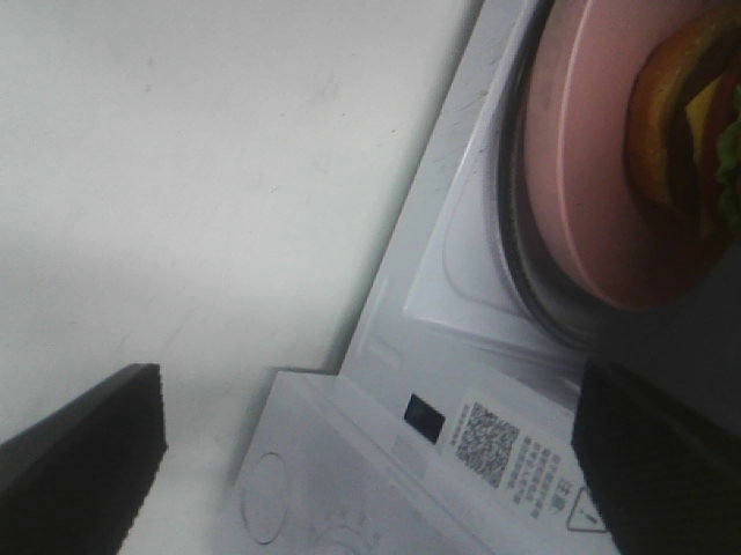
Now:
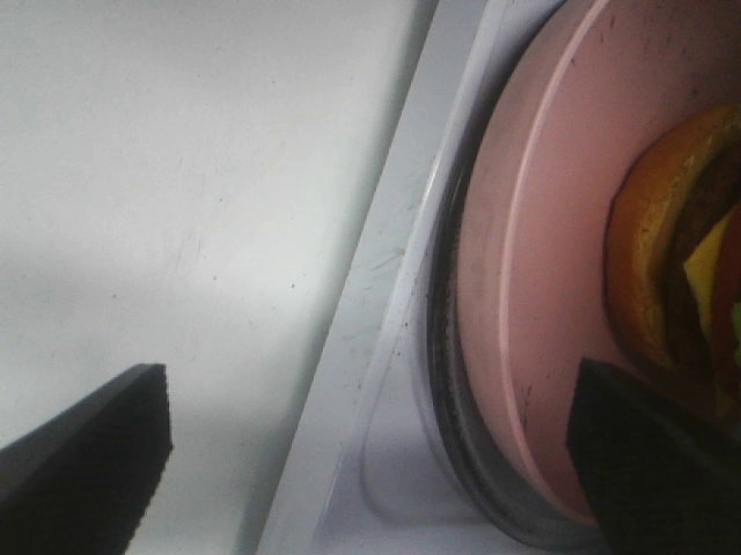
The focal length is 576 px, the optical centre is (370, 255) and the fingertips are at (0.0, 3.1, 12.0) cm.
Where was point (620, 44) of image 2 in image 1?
out of view
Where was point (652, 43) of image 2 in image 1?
out of view
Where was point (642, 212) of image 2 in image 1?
[658, 78]
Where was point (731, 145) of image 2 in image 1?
[729, 32]
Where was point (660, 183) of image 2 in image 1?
[674, 56]
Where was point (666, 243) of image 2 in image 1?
[674, 101]
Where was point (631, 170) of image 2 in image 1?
[652, 54]
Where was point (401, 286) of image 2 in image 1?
[482, 118]
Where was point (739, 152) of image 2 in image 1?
[734, 36]
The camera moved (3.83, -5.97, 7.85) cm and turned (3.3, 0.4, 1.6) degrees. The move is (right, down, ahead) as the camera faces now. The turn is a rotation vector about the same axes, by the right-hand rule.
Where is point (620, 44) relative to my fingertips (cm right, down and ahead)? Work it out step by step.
In image 1: out of view, so can't triangulate
Estimated depth ≈ 22.7 cm
Right of the camera ≈ 9.7 cm
Down from the camera ≈ -8.2 cm
From the fingertips = (right, down, depth) - fingertips = (9.7, -8.2, 22.7) - (0.0, 3.1, 12.0) = (9.7, -11.3, 10.7) cm
Between the fingers? no
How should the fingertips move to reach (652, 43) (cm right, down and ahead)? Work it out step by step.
In image 1: out of view, so can't triangulate
Estimated depth ≈ 23.5 cm
Right of the camera ≈ 11.3 cm
Down from the camera ≈ -8.5 cm
From the fingertips = (right, down, depth) - fingertips = (11.3, -8.5, 23.5) - (0.0, 3.1, 12.0) = (11.3, -11.6, 11.5) cm
Between the fingers? no
